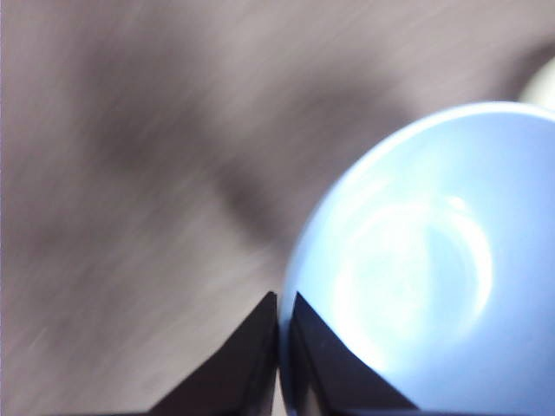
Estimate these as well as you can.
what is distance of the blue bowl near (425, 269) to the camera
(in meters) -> 0.165 m
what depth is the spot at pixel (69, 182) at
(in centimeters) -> 22.3 cm
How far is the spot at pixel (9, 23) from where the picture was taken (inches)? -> 8.9 in
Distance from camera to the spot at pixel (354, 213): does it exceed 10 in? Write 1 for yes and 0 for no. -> 0
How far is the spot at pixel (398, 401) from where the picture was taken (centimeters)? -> 6.9 cm
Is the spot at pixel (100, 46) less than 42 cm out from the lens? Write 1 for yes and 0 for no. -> 1
